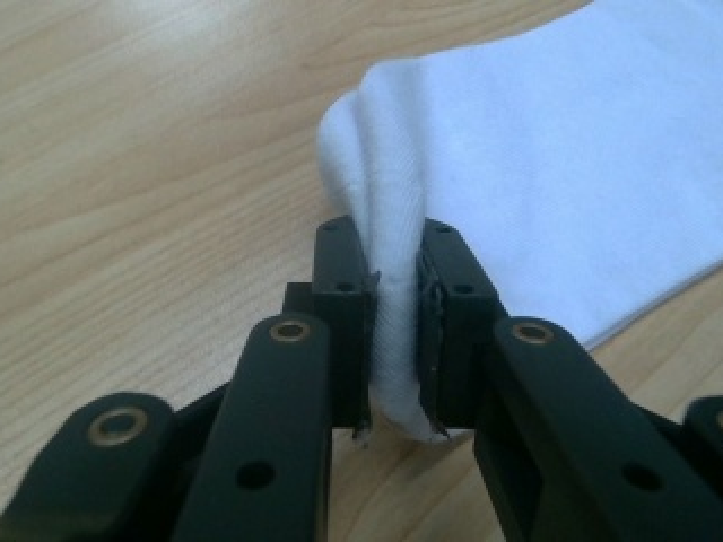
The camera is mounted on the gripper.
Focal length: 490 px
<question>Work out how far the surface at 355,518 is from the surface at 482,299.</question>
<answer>6 cm.</answer>
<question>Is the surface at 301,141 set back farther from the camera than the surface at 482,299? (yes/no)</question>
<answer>Yes.</answer>
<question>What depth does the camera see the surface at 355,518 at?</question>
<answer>11 cm.</answer>
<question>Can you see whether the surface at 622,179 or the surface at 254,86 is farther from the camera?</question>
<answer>The surface at 254,86.</answer>
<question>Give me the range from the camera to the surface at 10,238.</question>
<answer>13 cm.</answer>
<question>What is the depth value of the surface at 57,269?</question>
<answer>13 cm.</answer>
